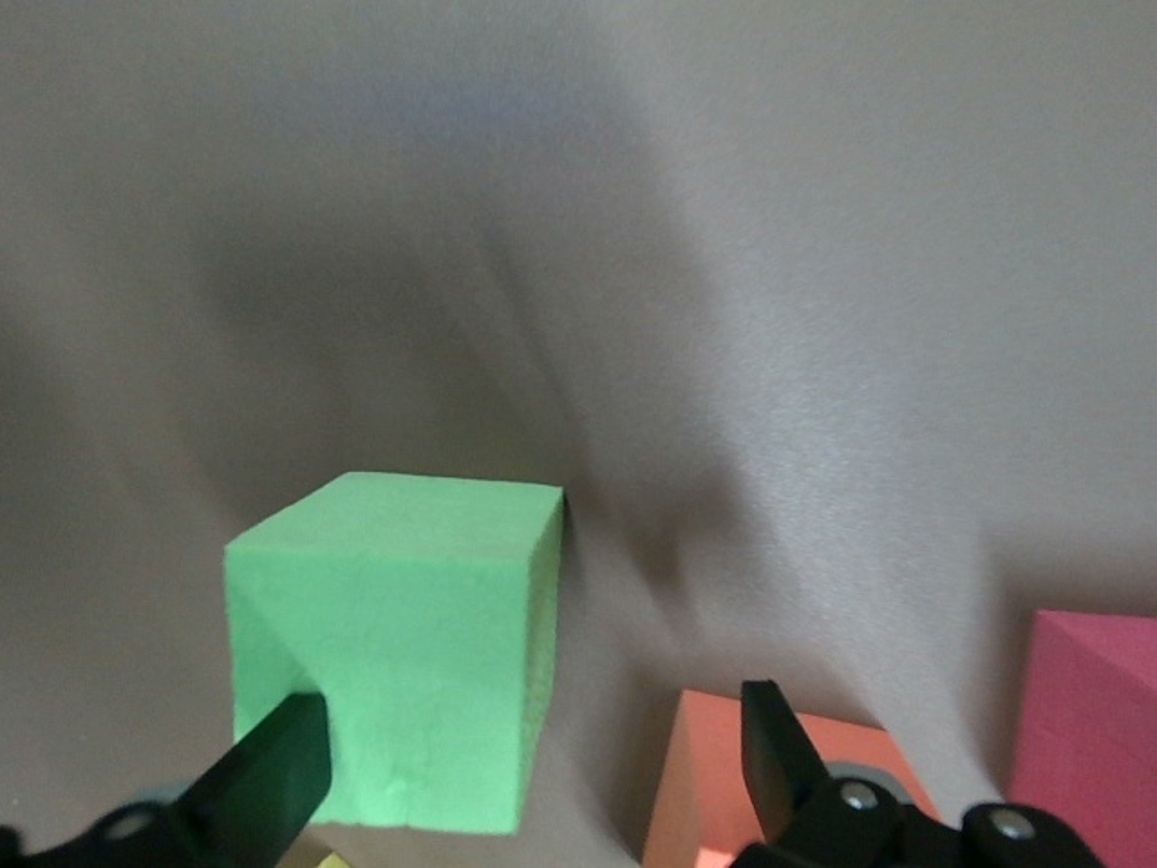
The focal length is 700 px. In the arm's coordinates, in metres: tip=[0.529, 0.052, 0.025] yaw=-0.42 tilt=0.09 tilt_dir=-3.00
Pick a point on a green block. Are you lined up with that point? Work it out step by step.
Green block: at (395, 595)
Where the gripper would land: (536, 691)
Offset right in the image ≈ -0.022 m
Offset up in the image ≈ 0.035 m
Image right, in the arm's axes = (cos(yaw), sin(yaw)) = (cos(-0.42), sin(-0.42)) = (0.913, -0.408)
Image up, in the arm's axes = (-sin(yaw), cos(yaw)) = (0.408, 0.913)
Move = offset right × image right + offset up × image up = -0.022 × (0.913, -0.408) + 0.035 × (0.408, 0.913) = (-0.006, 0.041) m
Goal = tip + move = (0.529, 0.052) + (-0.006, 0.041) = (0.523, 0.093) m
Length of the move = √((-0.006)² + 0.041²) = 0.041 m
Lined up (within 0.02 m)? 0.041 ≥ 0.02, so no
